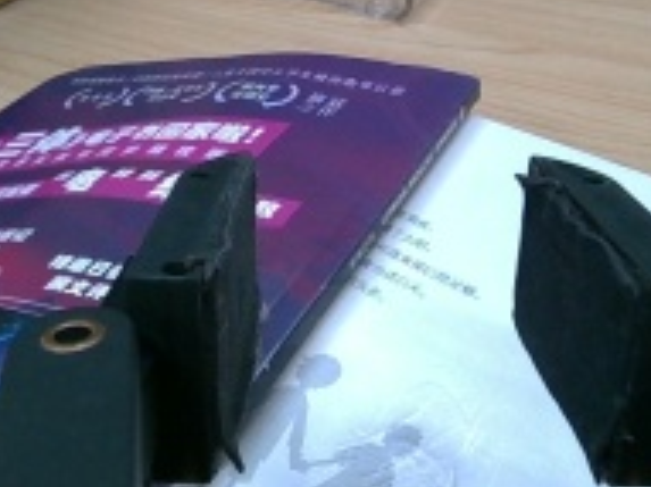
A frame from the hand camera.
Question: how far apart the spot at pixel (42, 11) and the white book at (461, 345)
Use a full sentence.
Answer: The Euclidean distance from the spot at pixel (42, 11) to the white book at (461, 345) measures 30.9 centimetres.

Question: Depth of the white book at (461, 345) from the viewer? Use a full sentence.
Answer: The z-distance from the camera to the white book at (461, 345) is 15.9 centimetres.

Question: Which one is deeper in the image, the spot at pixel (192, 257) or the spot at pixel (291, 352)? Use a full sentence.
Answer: Of the spot at pixel (291, 352) and the spot at pixel (192, 257), the more remote from the camera is the spot at pixel (291, 352).

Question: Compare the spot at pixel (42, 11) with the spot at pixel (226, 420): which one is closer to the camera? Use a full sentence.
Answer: Out of the spot at pixel (42, 11) and the spot at pixel (226, 420), closest to the camera is the spot at pixel (226, 420).

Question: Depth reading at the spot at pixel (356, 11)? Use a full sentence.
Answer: Along the camera's viewing axis, the spot at pixel (356, 11) is 35.4 centimetres out.

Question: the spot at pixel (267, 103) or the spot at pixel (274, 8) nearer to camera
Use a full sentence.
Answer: Between the spot at pixel (267, 103) and the spot at pixel (274, 8), the one closer to the camera is the spot at pixel (267, 103).

